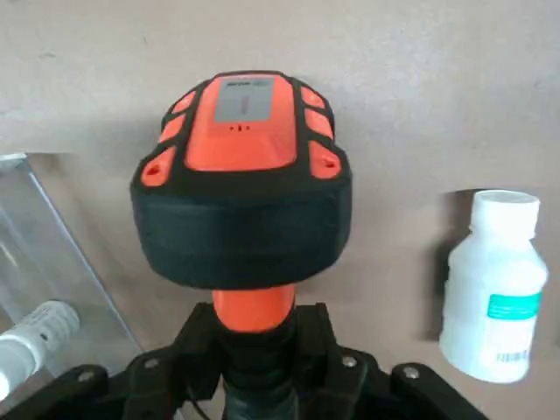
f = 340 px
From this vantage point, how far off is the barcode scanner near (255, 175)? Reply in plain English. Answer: The barcode scanner near (255, 175) lies at roughly 80 mm from the camera.
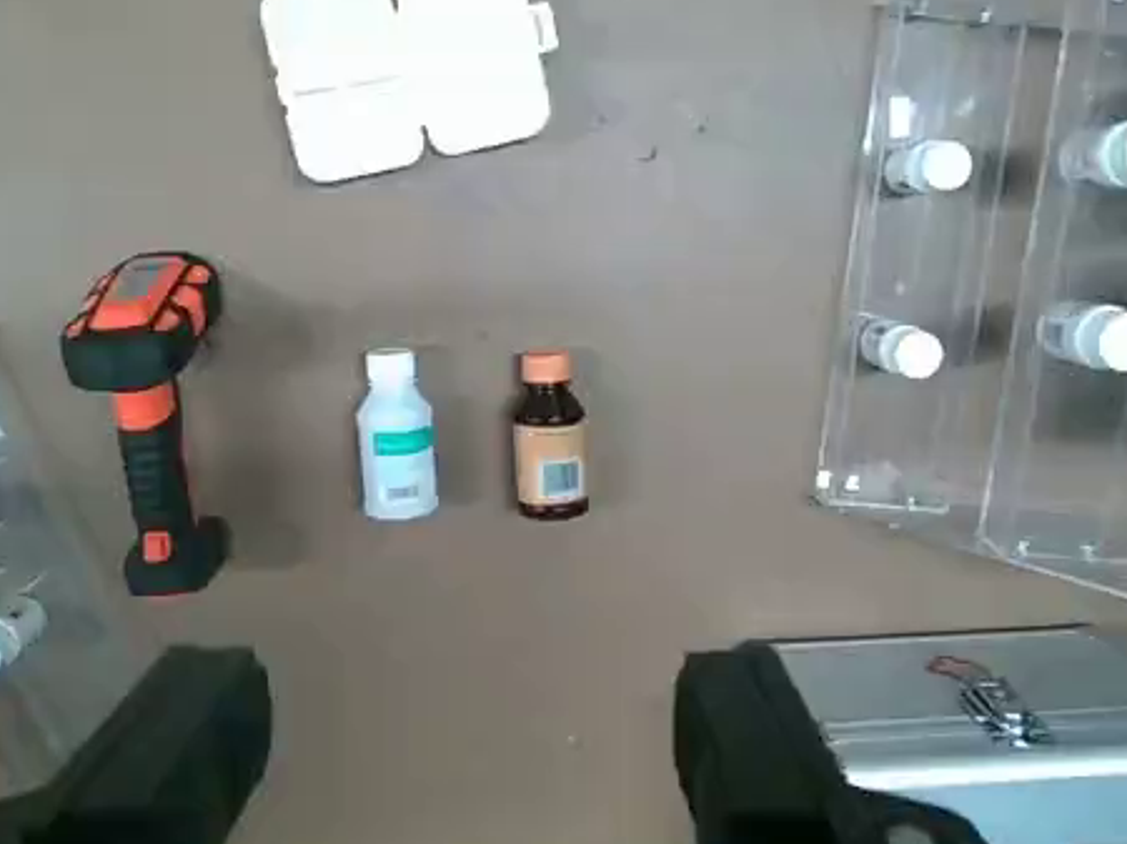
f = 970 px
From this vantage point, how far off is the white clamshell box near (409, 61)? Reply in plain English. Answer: The white clamshell box near (409, 61) lies at roughly 556 mm from the camera.
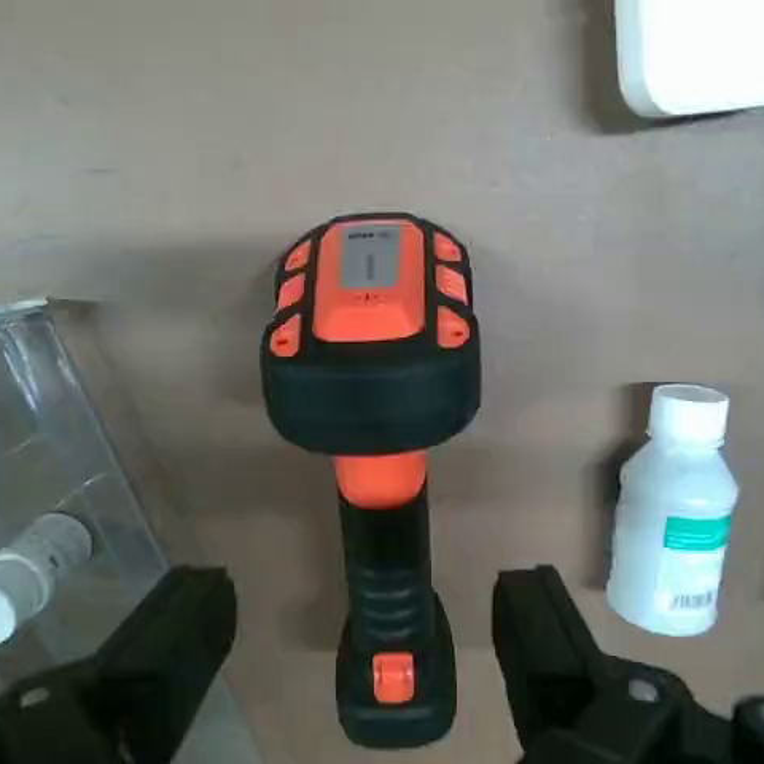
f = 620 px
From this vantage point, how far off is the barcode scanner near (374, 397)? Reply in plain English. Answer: The barcode scanner near (374, 397) lies at roughly 166 mm from the camera.
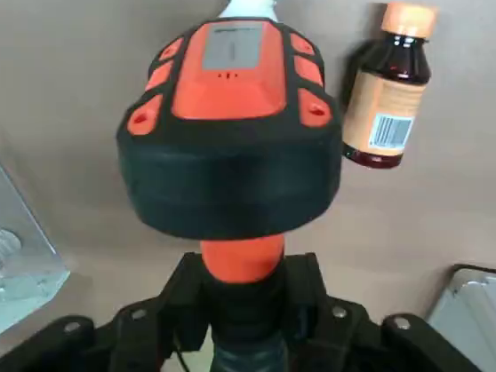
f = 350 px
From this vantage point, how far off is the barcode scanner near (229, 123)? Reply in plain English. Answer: The barcode scanner near (229, 123) lies at roughly 80 mm from the camera.
